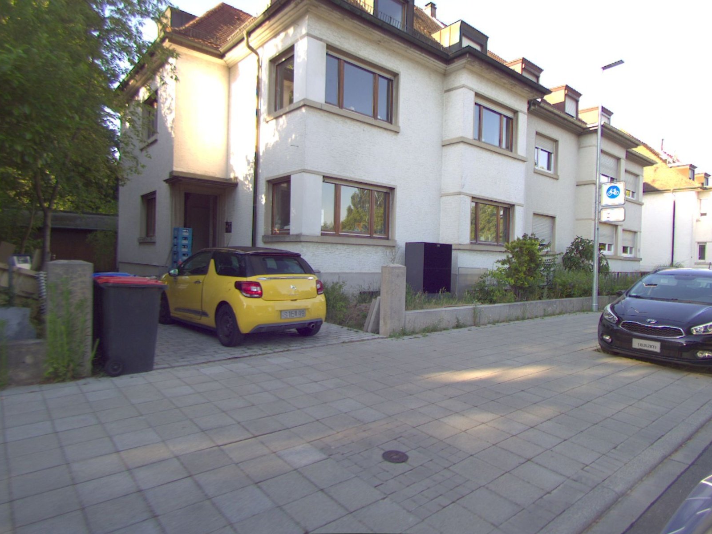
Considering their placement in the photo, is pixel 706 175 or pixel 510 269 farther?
pixel 706 175

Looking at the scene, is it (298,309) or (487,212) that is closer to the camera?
(298,309)

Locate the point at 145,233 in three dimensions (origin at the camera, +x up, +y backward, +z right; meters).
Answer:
(1.10, -15.09, -7.15)

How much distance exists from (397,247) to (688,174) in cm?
3050

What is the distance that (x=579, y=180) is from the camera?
18.9 meters

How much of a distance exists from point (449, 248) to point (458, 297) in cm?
208

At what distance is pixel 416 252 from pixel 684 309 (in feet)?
20.0

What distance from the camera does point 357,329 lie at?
812cm

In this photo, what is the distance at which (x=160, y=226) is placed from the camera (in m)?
13.1

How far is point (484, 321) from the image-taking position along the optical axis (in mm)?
9620

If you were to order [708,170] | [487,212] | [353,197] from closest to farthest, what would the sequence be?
[353,197] → [487,212] → [708,170]

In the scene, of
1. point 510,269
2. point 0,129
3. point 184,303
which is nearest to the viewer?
point 0,129

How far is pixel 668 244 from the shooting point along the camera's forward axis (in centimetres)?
3240

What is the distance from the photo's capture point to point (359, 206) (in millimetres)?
15670

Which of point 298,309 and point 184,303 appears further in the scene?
point 184,303

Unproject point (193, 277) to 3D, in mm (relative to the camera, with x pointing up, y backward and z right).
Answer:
(-165, -7397, -2715)

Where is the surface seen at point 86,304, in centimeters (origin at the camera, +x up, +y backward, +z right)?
(-39, -480, -291)

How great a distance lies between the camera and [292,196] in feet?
34.2

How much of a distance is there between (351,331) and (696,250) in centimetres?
3384

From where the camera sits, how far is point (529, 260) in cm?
1145

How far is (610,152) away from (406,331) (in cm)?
1695

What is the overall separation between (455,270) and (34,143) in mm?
10037

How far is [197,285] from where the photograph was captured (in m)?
7.24
